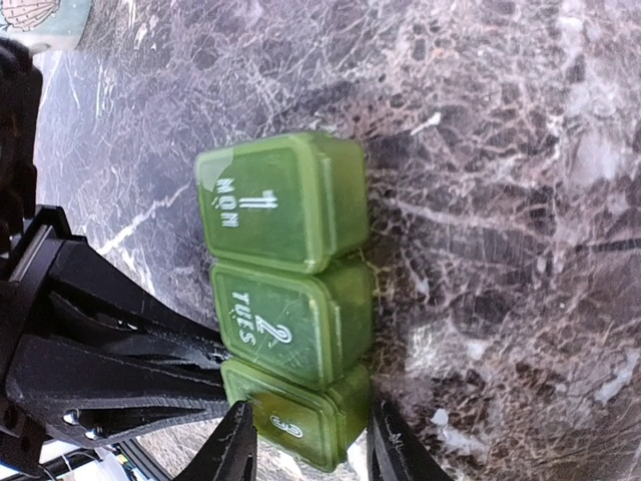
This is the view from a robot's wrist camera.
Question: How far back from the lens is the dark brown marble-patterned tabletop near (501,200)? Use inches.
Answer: 2.6 inches

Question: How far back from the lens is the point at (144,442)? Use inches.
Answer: 10.4 inches

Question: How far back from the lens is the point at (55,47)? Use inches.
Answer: 8.2 inches

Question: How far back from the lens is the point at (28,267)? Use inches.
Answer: 3.7 inches

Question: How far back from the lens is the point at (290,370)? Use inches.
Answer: 3.1 inches

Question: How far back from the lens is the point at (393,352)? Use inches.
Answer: 3.5 inches

